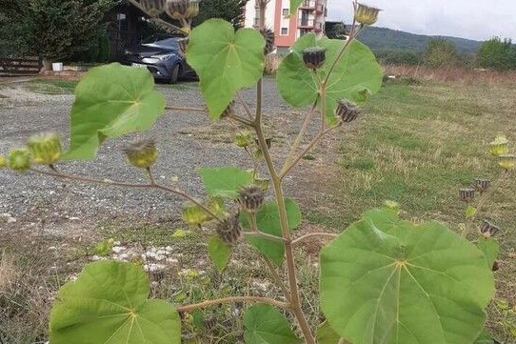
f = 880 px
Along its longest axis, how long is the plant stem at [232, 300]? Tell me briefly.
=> Looks like 7.8 centimeters.
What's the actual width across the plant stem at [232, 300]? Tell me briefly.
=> My estimate is 0.3 centimeters.
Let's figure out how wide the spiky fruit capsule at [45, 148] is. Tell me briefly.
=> My estimate is 2.2 centimeters.
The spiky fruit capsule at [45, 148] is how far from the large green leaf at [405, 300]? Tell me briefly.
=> Roughly 25.9 centimeters.
